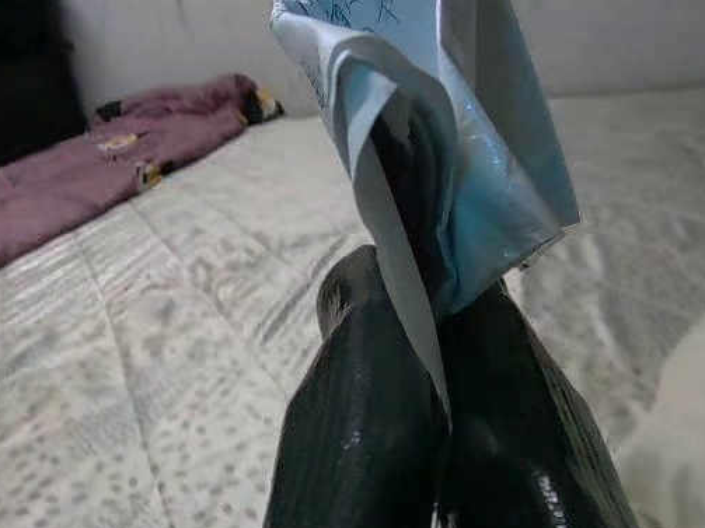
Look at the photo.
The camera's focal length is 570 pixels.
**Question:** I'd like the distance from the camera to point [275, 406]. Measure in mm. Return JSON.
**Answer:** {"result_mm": 401}

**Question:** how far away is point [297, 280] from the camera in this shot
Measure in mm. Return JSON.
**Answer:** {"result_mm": 582}

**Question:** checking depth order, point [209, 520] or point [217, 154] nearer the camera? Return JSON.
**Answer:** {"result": "point [209, 520]"}

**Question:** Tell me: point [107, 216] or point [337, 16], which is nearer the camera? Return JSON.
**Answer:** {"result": "point [337, 16]"}

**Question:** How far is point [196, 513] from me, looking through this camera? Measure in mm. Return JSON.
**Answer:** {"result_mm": 325}

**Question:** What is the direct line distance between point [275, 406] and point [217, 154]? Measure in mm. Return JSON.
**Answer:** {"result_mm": 884}

